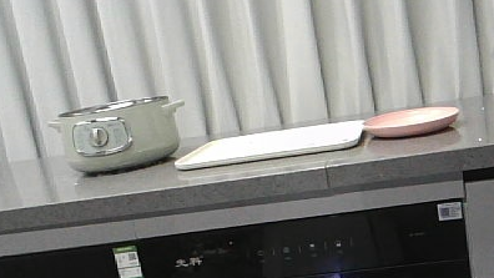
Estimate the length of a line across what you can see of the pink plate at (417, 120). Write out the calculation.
True size ≈ 18.0 cm
Opposite edges: (363, 129), (457, 115)
Size in pixels = √((457 - 363)² + (129 - 115)²) = 95 px
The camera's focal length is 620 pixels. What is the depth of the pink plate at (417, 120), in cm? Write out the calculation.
Depth = focal length · true size / size in pixels = 620 · 18.0 / 95 = 117.5 cm
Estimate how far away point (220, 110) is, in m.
1.675
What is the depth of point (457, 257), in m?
1.045
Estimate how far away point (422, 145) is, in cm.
108.9
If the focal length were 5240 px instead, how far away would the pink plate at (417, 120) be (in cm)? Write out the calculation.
Depth = focal length · true size / size in pixels = 5240 · 18.0 / 95 = 992.8 cm
